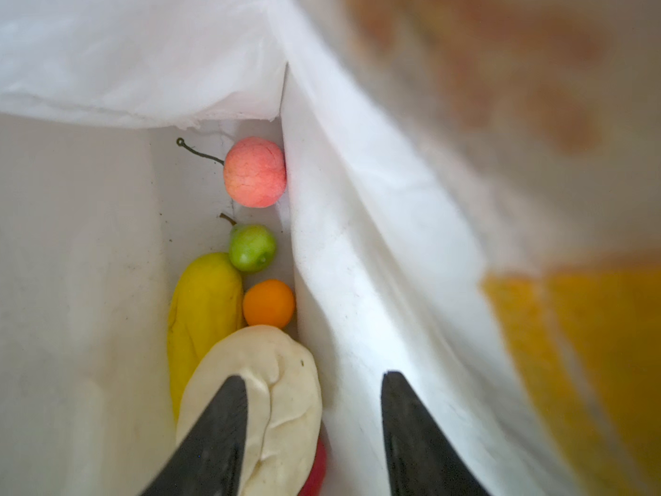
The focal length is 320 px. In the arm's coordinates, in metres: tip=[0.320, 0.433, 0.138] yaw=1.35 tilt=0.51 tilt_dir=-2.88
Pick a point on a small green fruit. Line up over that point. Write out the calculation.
Small green fruit: pixel (253, 247)
Spot straight below the gripper: (346, 312)
Gap right in the image ≈ -0.061 m
Gap up in the image ≈ 0.026 m
Image right, in the arm's axes = (cos(yaw), sin(yaw)) = (cos(1.35), sin(1.35)) = (0.219, 0.976)
Image up, in the arm's axes = (-sin(yaw), cos(yaw)) = (-0.976, 0.219)
Move = gap right · image right + gap up · image up = -0.061 · (0.219, 0.976) + 0.026 · (-0.976, 0.219) = (-0.039, -0.054) m
Goal = tip + move = (0.320, 0.433) + (-0.039, -0.054) = (0.281, 0.379) m
Length of the move = √((-0.039)² + (-0.054)²) = 0.067 m
Lined up already (within 0.02 m)? 0.067 ≥ 0.02, so no
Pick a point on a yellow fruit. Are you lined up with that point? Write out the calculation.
Yellow fruit: pixel (203, 307)
Spot straight below the gripper: (346, 312)
Gap right in the image ≈ -0.086 m
Gap up in the image ≈ -0.006 m
Image right, in the arm's axes = (cos(yaw), sin(yaw)) = (cos(1.35), sin(1.35)) = (0.219, 0.976)
Image up, in the arm's axes = (-sin(yaw), cos(yaw)) = (-0.976, 0.219)
Move = gap right · image right + gap up · image up = -0.086 · (0.219, 0.976) + (-0.006) · (-0.976, 0.219) = (-0.013, -0.085) m
Goal = tip + move = (0.320, 0.433) + (-0.013, -0.085) = (0.307, 0.348) m
Length of the move = √((-0.013)² + (-0.085)²) = 0.086 m
Lined up (within 0.02 m)? 0.086 ≥ 0.02, so no
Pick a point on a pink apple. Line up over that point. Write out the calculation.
Pink apple: pixel (254, 171)
Spot straight below the gripper: (346, 312)
Gap right in the image ≈ -0.055 m
Gap up in the image ≈ 0.070 m
Image right, in the arm's axes = (cos(yaw), sin(yaw)) = (cos(1.35), sin(1.35)) = (0.219, 0.976)
Image up, in the arm's axes = (-sin(yaw), cos(yaw)) = (-0.976, 0.219)
Move = gap right · image right + gap up · image up = -0.055 · (0.219, 0.976) + 0.070 · (-0.976, 0.219) = (-0.080, -0.038) m
Goal = tip + move = (0.320, 0.433) + (-0.080, -0.038) = (0.240, 0.395) m
Length of the move = √((-0.080)² + (-0.038)²) = 0.089 m
Lined up already (within 0.02 m)? 0.089 ≥ 0.02, so no
